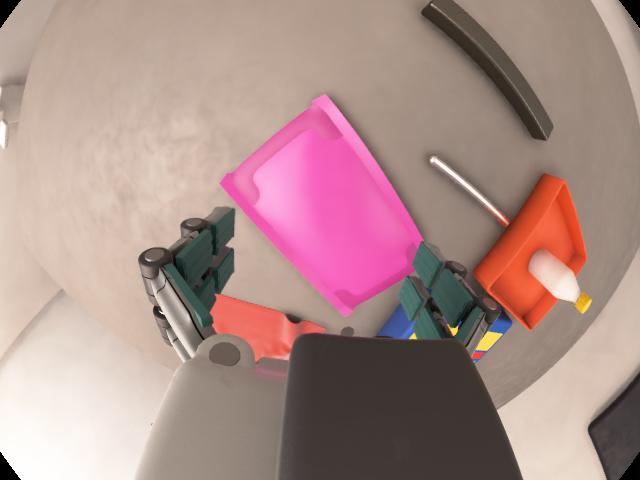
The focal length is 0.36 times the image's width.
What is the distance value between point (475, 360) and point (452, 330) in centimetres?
15.9

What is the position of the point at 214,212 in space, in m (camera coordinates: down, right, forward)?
(-0.016, -0.060, 0.123)

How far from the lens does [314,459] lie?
0.015 meters

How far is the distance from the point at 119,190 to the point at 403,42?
436 mm

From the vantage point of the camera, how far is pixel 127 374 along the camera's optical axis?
878 millimetres

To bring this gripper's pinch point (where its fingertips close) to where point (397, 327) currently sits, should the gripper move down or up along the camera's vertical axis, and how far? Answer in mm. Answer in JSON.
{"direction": "down", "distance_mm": 120}

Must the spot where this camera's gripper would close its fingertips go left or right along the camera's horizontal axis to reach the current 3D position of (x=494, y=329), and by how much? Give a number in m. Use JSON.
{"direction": "right", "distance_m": 0.304}

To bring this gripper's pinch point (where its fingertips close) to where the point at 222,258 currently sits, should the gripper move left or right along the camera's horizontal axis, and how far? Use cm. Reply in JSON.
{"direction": "left", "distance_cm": 6.3}

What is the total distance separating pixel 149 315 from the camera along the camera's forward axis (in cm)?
37.0

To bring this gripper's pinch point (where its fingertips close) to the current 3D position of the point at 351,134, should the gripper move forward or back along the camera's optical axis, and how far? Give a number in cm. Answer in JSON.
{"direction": "forward", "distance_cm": 8.0}

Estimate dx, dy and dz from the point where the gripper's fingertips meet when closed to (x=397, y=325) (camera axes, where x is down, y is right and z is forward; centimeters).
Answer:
(11.8, 11.4, 17.0)

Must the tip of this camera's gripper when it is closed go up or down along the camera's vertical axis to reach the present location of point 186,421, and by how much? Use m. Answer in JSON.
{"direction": "down", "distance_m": 0.023}

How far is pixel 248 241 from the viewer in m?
0.294

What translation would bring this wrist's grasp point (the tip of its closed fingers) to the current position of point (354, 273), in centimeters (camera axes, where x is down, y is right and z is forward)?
(3.4, 4.3, 15.5)

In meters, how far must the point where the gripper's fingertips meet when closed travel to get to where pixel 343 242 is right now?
0.134

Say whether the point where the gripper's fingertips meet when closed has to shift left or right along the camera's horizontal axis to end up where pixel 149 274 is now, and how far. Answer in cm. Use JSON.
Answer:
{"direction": "left", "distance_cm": 6.7}

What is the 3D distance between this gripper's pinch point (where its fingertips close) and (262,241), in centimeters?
16.5

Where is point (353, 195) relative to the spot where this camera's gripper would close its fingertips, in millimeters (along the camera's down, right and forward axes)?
(-61, 35, 107)

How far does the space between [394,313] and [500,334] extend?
0.229m

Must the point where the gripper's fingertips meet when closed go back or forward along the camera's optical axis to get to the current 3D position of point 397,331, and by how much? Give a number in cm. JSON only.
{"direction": "forward", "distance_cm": 16.4}
